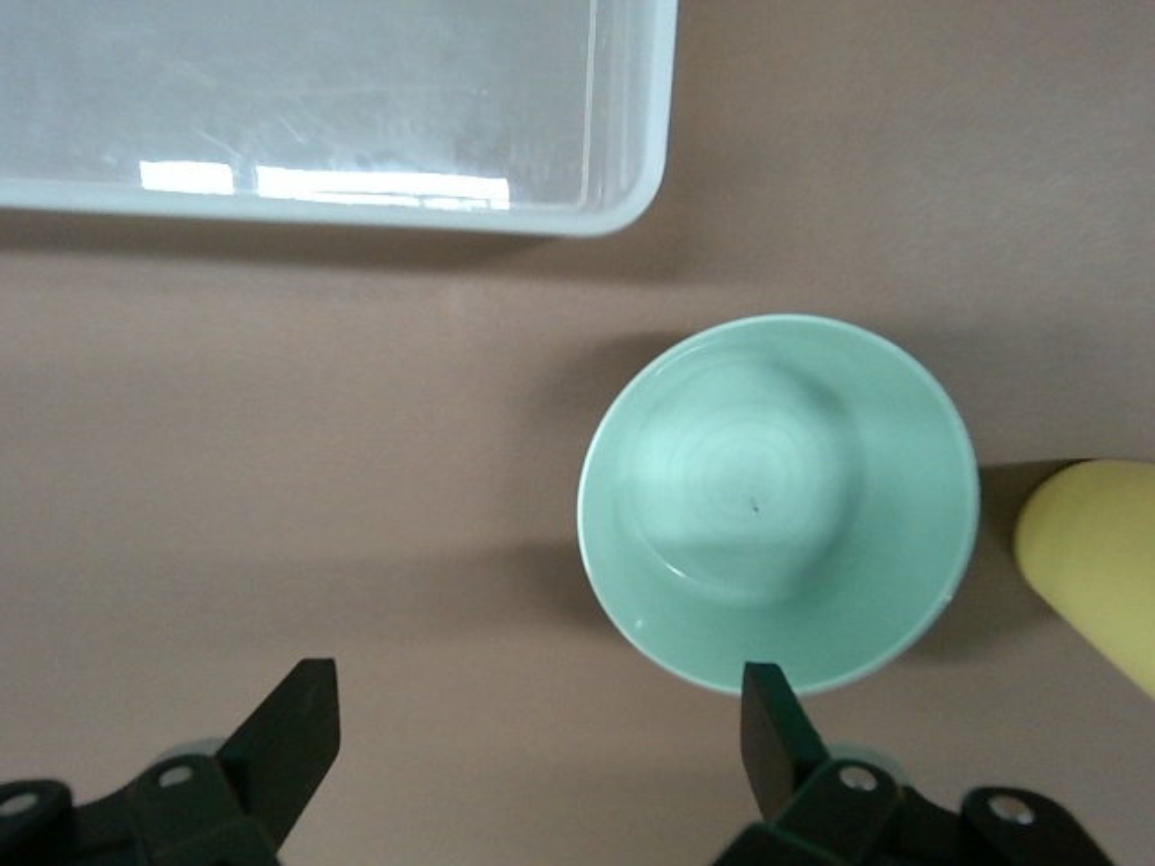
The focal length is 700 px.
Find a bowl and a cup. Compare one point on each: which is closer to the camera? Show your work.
Bowl: at (776, 497), depth ≈ 24.9 cm
Cup: at (1090, 551), depth ≈ 21.1 cm
Compare the depths: 21.1 < 24.9
Closer to the camera: cup
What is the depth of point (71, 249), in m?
0.234
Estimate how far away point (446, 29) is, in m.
0.223
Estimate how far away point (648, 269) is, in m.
0.236
